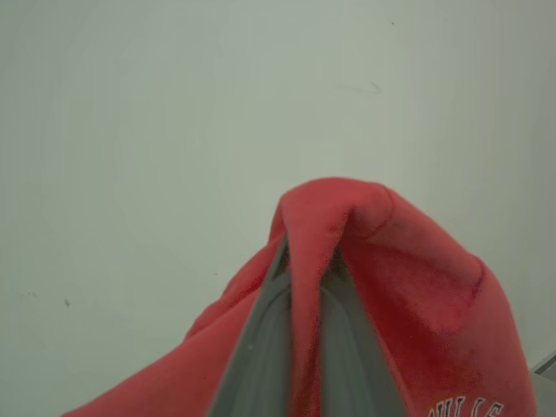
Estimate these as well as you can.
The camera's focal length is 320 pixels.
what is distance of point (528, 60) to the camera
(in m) 0.646 m
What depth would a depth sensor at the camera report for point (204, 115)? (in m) 0.416 m
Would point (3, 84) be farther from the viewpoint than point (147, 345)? no
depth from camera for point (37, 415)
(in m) 0.359 m
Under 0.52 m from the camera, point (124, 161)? yes
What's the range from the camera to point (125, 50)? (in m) 0.372 m
